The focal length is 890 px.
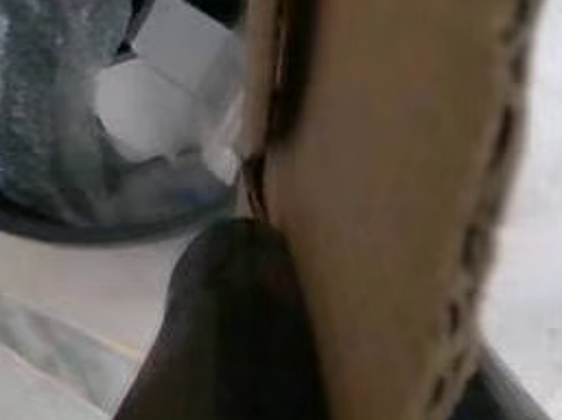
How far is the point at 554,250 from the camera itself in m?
0.65

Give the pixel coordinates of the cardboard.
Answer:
[418, 82]

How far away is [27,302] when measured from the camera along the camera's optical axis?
68.3 cm

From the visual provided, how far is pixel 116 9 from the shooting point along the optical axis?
0.57m

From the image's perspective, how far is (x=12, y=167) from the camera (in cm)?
45.7

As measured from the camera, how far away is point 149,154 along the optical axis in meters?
0.66

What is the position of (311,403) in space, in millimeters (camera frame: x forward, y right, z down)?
(65, 2, 14)

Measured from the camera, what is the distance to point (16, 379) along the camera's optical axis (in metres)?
0.68

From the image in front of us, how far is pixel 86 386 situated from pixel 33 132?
0.26m

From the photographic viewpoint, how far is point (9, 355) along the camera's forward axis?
679 mm

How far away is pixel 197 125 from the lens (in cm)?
65.5

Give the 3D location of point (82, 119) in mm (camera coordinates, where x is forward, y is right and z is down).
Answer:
(517, -119, -54)
